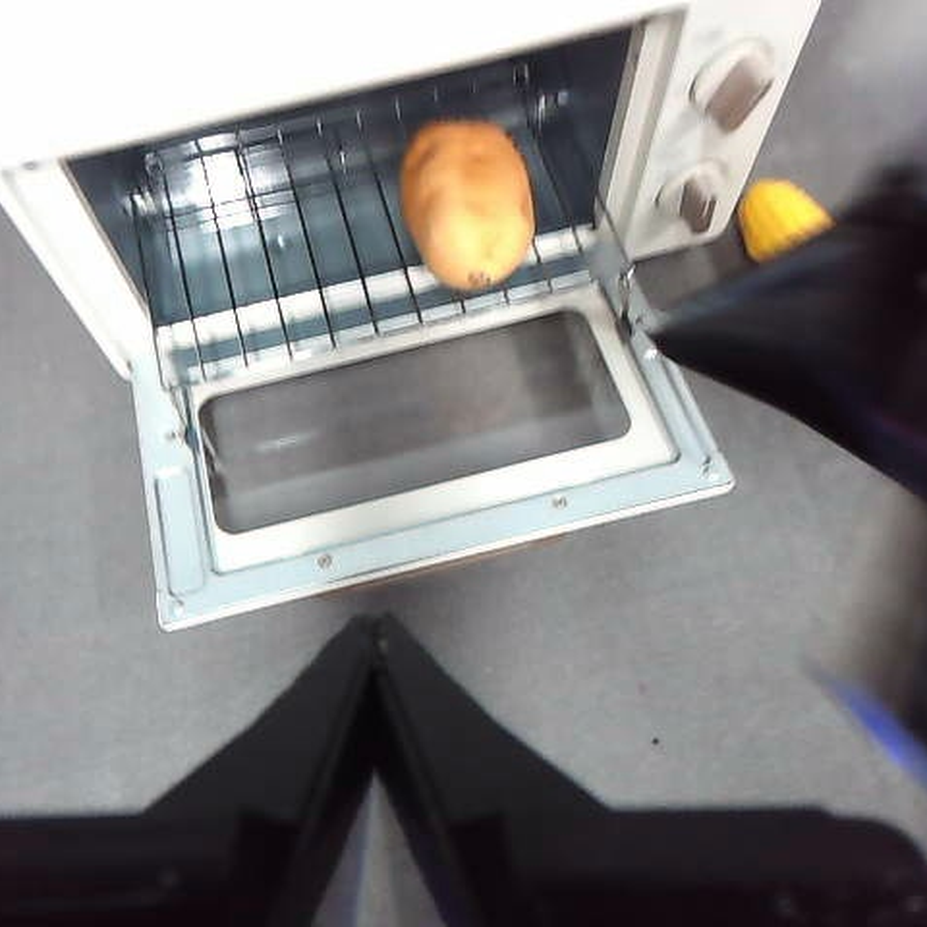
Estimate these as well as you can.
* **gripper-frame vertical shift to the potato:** 4.3 cm up
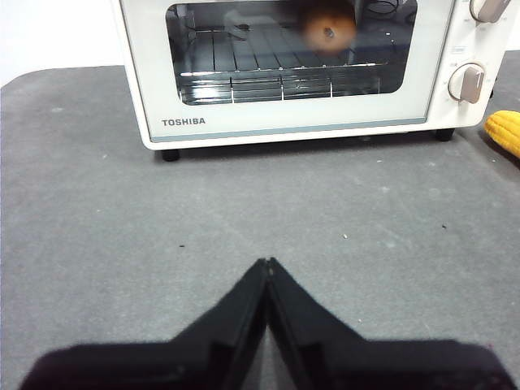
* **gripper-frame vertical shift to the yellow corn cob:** 0.1 cm up
